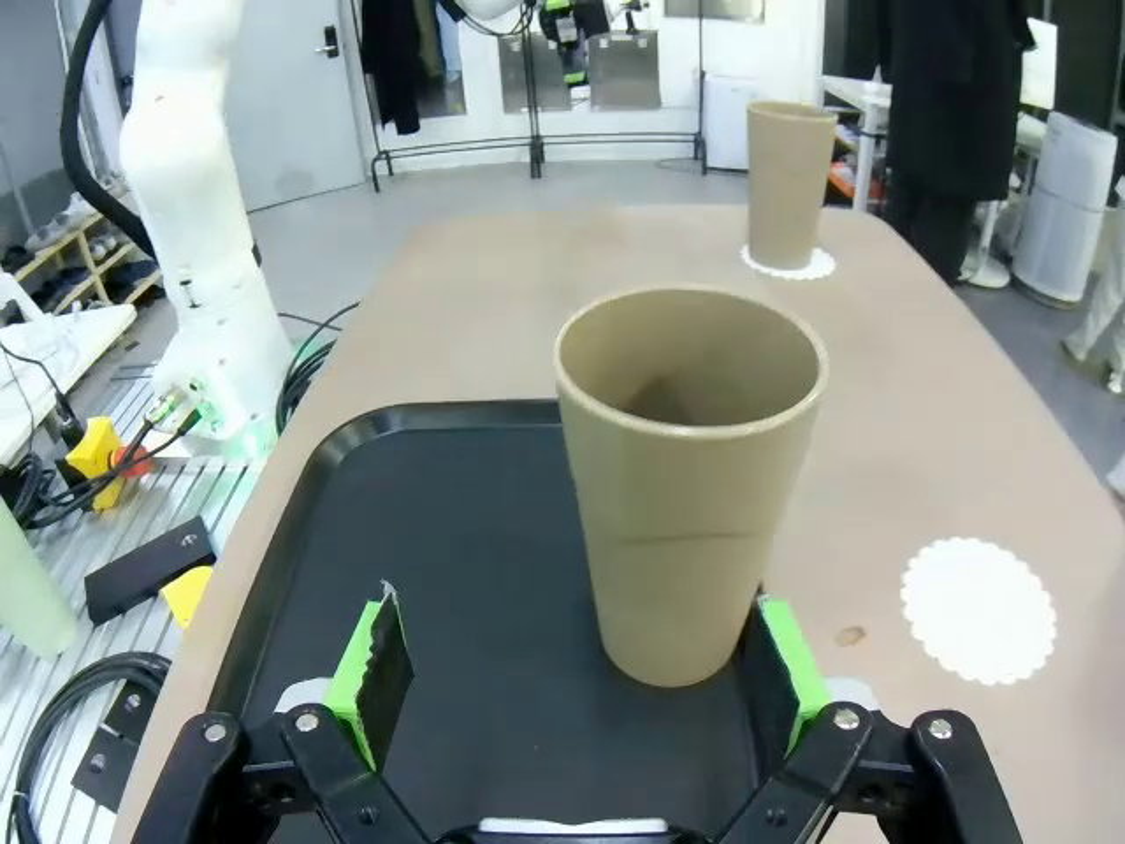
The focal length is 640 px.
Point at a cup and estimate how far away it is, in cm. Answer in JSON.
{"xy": [689, 385], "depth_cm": 24.1}
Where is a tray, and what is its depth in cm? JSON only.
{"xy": [440, 500], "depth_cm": 36.7}
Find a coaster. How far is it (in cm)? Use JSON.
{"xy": [978, 611], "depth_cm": 28.2}
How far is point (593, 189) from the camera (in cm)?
332.8
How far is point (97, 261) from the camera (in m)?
2.328
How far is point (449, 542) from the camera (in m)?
0.343
